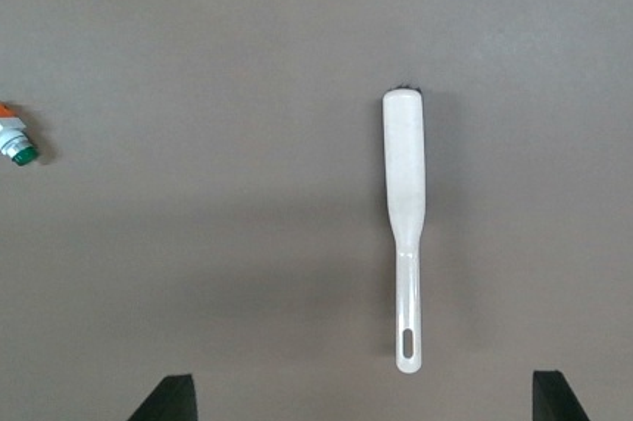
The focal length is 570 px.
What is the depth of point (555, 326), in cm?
61.9
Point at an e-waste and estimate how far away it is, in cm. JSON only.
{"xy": [0, 128], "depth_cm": 59.8}
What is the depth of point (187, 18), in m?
0.604
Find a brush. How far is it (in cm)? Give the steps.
Position in the image: (405, 202)
Edges: (402, 88), (412, 372)
Size in the image = √((412 − 402)² + (372 − 88)²) = 284 px
True size ≈ 27.8 cm
Distance from the camera = focal length × true size ÷ size in the image = 570 × 27.8 ÷ 284 = 55.8 cm
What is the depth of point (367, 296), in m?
0.628
